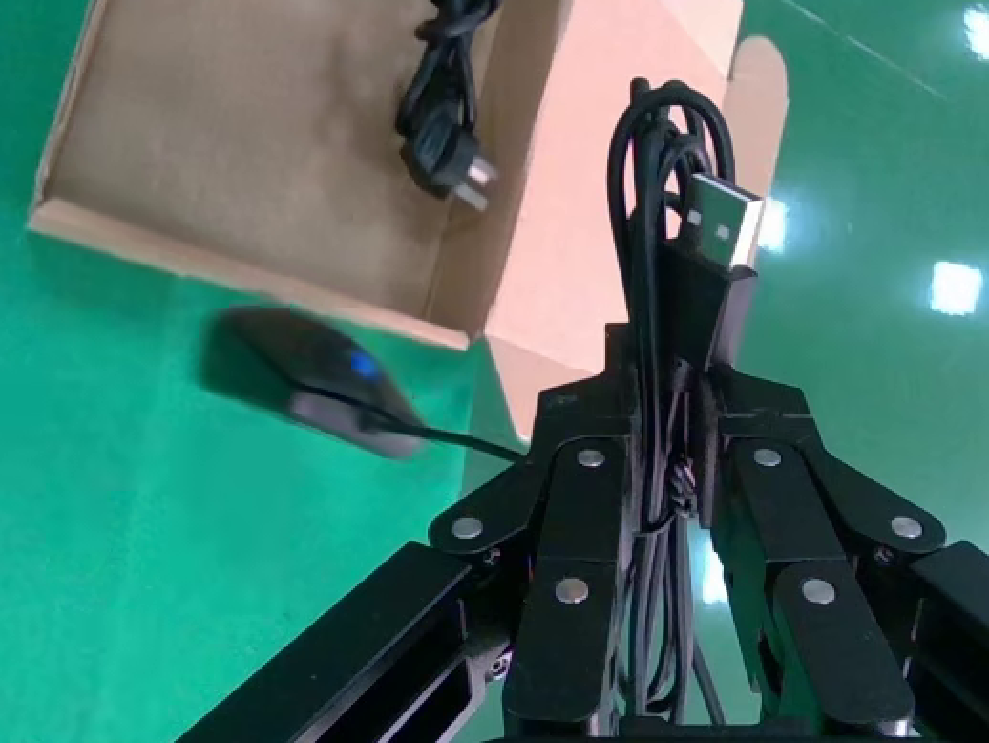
- Would a gripper entering from the left border of the photo reach the mouse sooner than one entering from the right border?
A) no
B) yes
- B
- If the mouse were knocked straight sideways toward the farther of the photo's left and right edges, which edge would it head for, right or left?
A) left
B) right
- B
